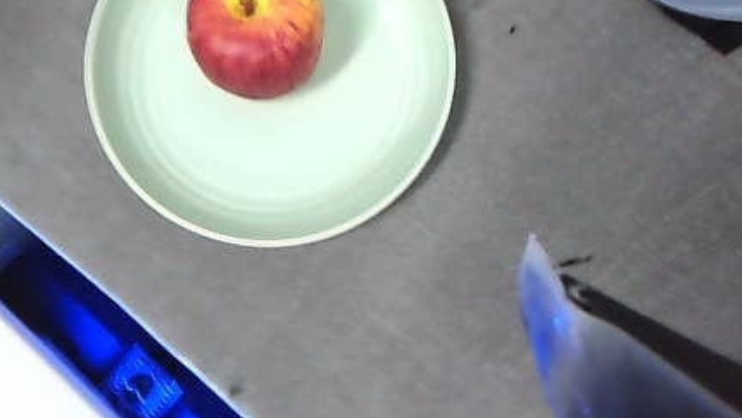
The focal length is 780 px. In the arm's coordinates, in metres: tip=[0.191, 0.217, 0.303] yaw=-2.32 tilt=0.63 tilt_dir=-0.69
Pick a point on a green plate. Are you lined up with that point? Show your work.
Green plate: at (290, 170)
Where the gripper would land if lowered vertically: (280, 318)
Gap right in the picture ≈ 0.006 m
Gap up in the picture ≈ 0.079 m
Picture right, in the arm's axes = (cos(yaw), sin(yaw)) = (cos(-2.32), sin(-2.32)) = (-0.681, -0.732)
Picture up, in the arm's axes = (-sin(yaw), cos(yaw)) = (0.732, -0.681)
Move = gap right · picture right + gap up · picture up = 0.006 · (-0.681, -0.732) + 0.079 · (0.732, -0.681) = (0.054, -0.058) m
New position = tip + move = (0.191, 0.217) + (0.054, -0.058) = (0.245, 0.159) m
Length of the move = √(0.054² + (-0.058)²) = 0.079 m
Lined up (within 0.02 m)? 0.079 ≥ 0.02, so no
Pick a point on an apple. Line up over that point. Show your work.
Apple: at (256, 9)
Where the gripper would land if lowered vertically: (280, 318)
Gap right in the picture ≈ -0.011 m
Gap up in the picture ≈ 0.145 m
Picture right, in the arm's axes = (cos(yaw), sin(yaw)) = (cos(-2.32), sin(-2.32)) = (-0.681, -0.732)
Picture up, in the arm's axes = (-sin(yaw), cos(yaw)) = (0.732, -0.681)
Move = gap right · picture right + gap up · picture up = -0.011 · (-0.681, -0.732) + 0.145 · (0.732, -0.681) = (0.114, -0.091) m
New position = tip + move = (0.191, 0.217) + (0.114, -0.091) = (0.305, 0.126) m
Length of the move = √(0.114² + (-0.091)²) = 0.146 m
Lined up before the move (within 0.02 m)? 0.146 ≥ 0.02, so no
